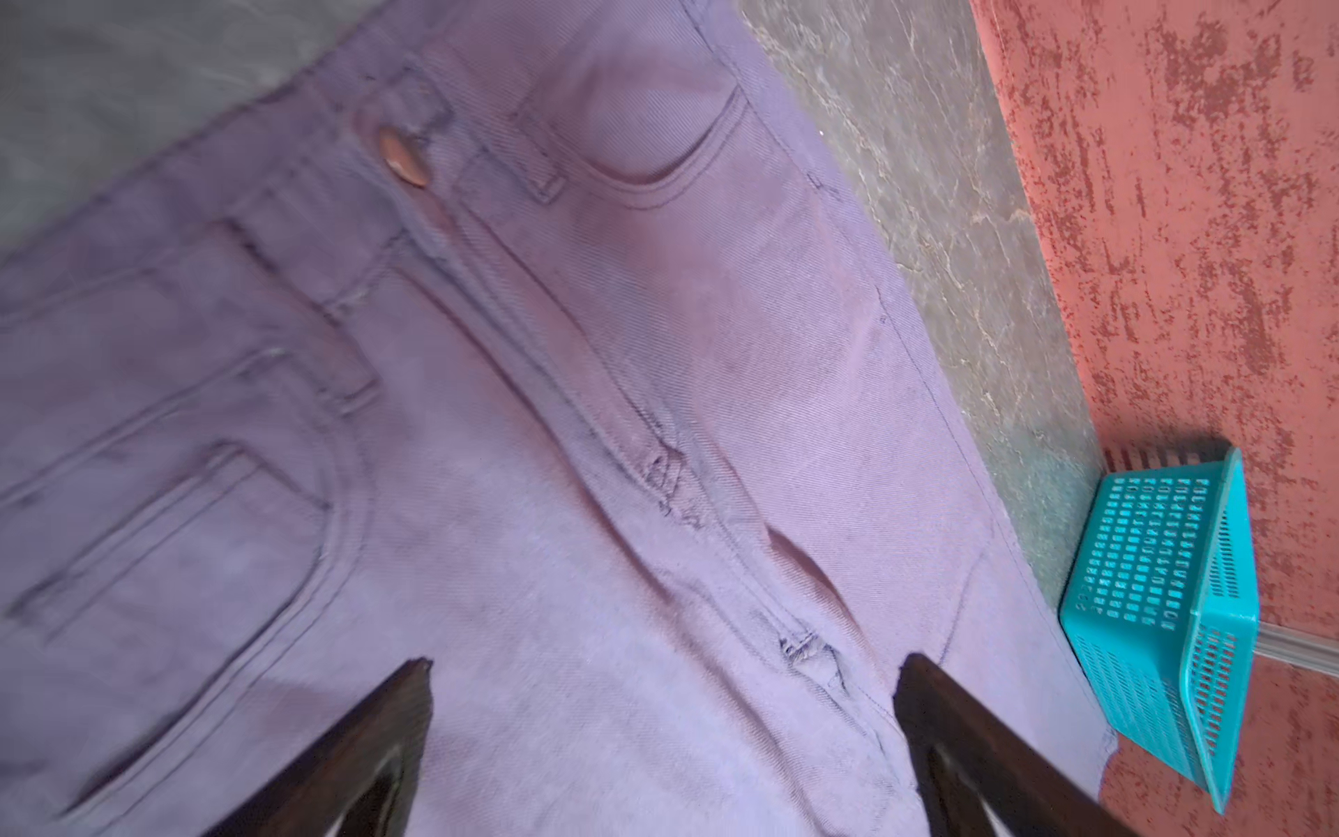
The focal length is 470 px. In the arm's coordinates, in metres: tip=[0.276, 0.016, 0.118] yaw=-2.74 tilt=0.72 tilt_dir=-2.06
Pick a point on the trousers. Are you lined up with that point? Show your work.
Trousers: at (523, 411)
Spot straight below the gripper: (511, 545)
Error right in the image ≈ 0.005 m
Error up in the image ≈ 0.049 m
Image right, in the arm's axes = (cos(yaw), sin(yaw)) = (cos(-2.74), sin(-2.74)) = (-0.920, -0.391)
Image up, in the arm's axes = (-sin(yaw), cos(yaw)) = (0.391, -0.920)
Move = error right * image right + error up * image up = 0.005 * (-0.920, -0.391) + 0.049 * (0.391, -0.920) = (0.015, -0.047) m
Goal = tip + move = (0.276, 0.016) + (0.015, -0.047) = (0.291, -0.031) m
Distance to move = sqrt(0.015^2 + (-0.047)^2) = 0.049 m
Lined up (within 0.02 m)? 0.049 >= 0.02, so no
